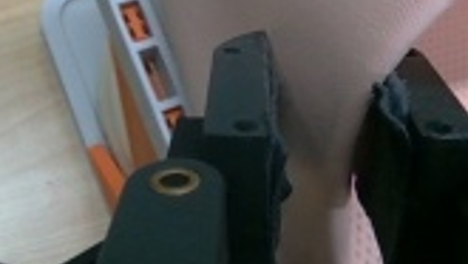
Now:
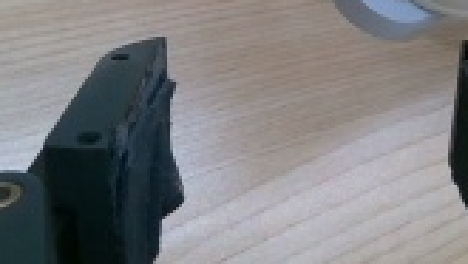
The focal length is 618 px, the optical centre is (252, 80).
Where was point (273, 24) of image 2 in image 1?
out of view
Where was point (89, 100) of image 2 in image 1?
on the gripper
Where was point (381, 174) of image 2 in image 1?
out of view
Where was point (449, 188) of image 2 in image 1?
out of view
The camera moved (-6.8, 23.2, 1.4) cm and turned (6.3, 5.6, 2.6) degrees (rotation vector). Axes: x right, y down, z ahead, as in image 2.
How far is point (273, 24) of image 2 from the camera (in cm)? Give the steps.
Match in image 1: out of view, so can't triangulate
Estimated depth: about 21.8 cm
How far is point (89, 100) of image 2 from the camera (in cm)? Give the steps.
Match in image 1: it moves with the camera, so can't triangulate
Estimated depth: about 8.6 cm
